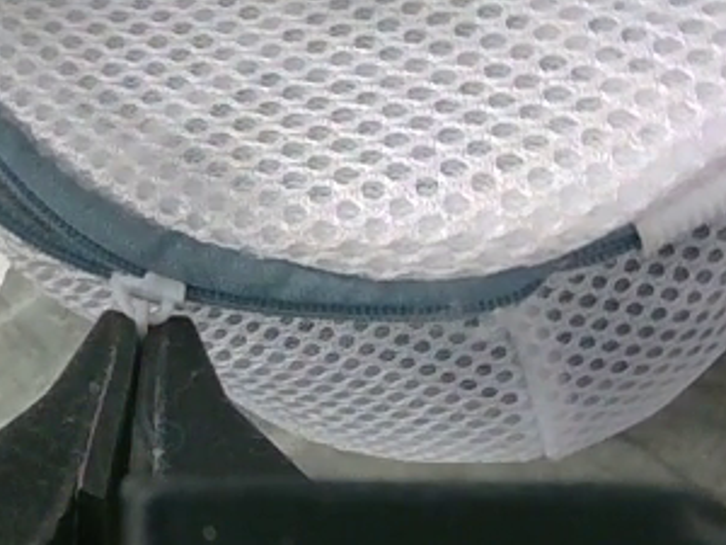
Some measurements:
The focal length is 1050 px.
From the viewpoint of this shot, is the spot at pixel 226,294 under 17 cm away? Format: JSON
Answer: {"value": true}
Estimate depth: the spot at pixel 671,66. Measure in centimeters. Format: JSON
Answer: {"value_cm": 13.5}
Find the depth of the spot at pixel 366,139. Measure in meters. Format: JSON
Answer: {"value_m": 0.135}
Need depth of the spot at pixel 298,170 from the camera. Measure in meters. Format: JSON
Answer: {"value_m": 0.134}
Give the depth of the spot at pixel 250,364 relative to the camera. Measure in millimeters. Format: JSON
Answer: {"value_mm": 150}
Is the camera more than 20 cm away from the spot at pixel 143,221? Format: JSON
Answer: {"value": false}
